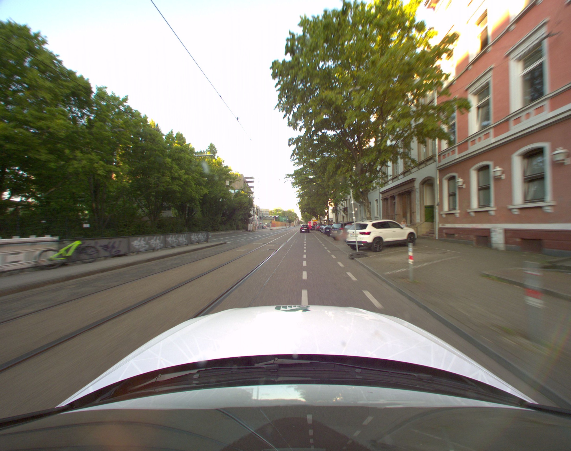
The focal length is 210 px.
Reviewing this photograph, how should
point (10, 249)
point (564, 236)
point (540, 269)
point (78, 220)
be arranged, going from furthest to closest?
point (78, 220), point (564, 236), point (10, 249), point (540, 269)

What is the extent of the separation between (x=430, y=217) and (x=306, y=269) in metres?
13.6

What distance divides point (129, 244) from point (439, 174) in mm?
18474

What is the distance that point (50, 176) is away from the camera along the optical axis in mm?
14479

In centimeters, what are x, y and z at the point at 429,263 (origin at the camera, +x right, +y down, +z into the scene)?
(466, 129, 714)

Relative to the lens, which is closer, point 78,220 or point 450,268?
point 450,268

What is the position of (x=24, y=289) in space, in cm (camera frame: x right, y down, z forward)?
(-647, 157, 521)

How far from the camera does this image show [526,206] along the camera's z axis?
27.9 ft

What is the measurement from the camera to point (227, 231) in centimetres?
4234

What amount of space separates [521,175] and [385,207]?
14.9 m

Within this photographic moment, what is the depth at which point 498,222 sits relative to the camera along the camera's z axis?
31.9 ft

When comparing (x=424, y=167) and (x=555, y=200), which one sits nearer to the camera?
(x=555, y=200)

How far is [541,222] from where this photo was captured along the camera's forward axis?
7926 millimetres

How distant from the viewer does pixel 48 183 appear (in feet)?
48.1

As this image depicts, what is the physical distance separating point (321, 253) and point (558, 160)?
907 centimetres

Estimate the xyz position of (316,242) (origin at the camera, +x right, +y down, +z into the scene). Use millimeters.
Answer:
(2219, 1476, 17877)

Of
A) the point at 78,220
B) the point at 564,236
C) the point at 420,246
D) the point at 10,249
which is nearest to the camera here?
the point at 10,249

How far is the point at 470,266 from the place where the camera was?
20.8 ft

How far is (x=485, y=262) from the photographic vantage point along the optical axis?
691 centimetres

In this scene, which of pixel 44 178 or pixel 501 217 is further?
pixel 44 178

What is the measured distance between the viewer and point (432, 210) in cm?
1599

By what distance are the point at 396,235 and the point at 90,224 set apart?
79.3ft

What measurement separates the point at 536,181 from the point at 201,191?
26493mm
